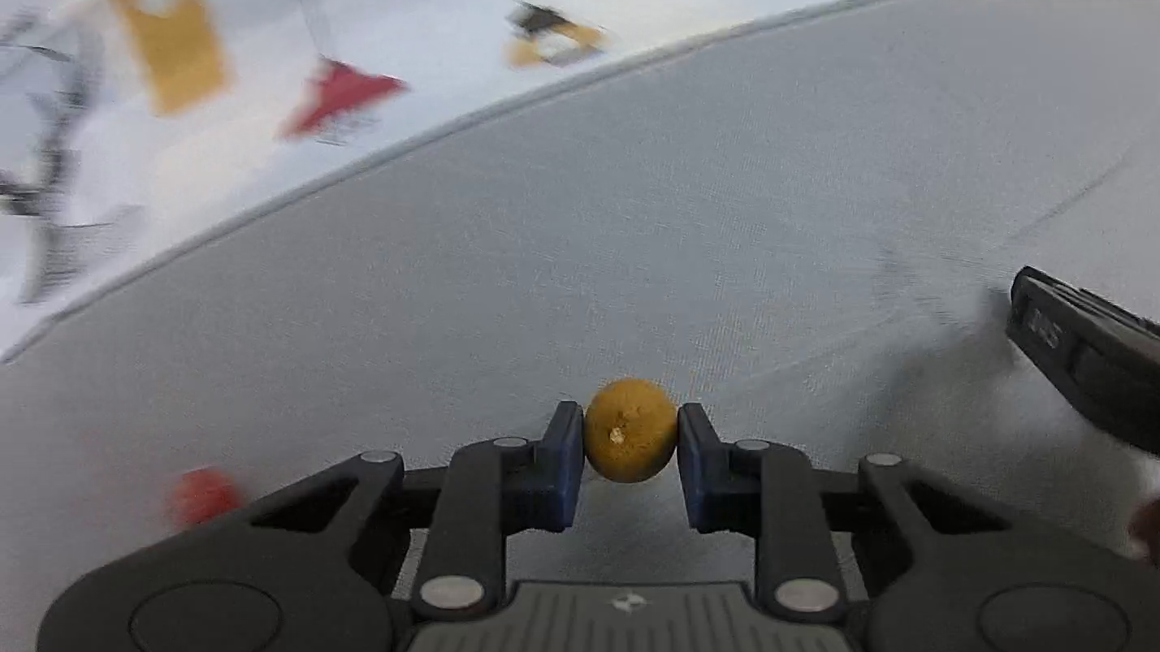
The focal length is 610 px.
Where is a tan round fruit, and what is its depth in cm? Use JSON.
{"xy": [629, 433], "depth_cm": 12.9}
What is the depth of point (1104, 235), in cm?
24.1
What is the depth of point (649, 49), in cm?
34.1
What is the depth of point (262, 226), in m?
0.272
